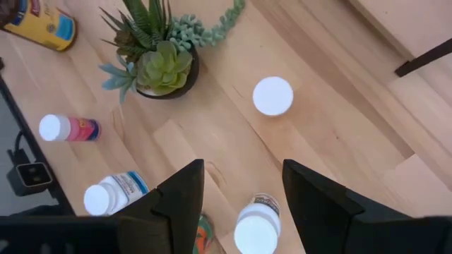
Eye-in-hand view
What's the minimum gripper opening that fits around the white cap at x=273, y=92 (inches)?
1.8 inches
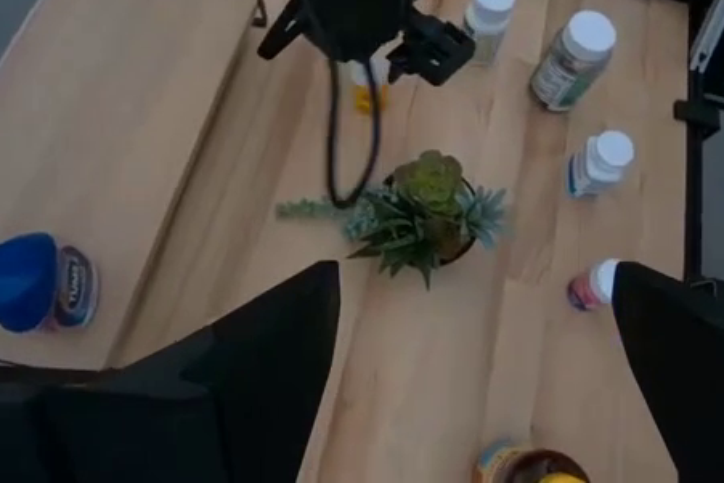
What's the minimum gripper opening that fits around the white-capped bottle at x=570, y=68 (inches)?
2.3 inches
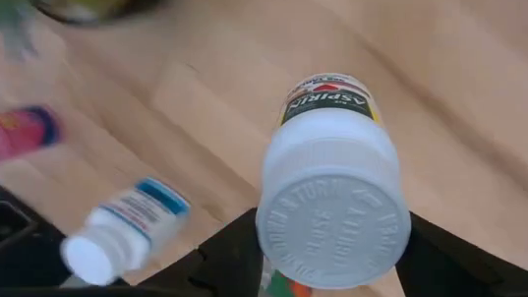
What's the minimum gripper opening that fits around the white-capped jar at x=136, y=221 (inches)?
2.1 inches
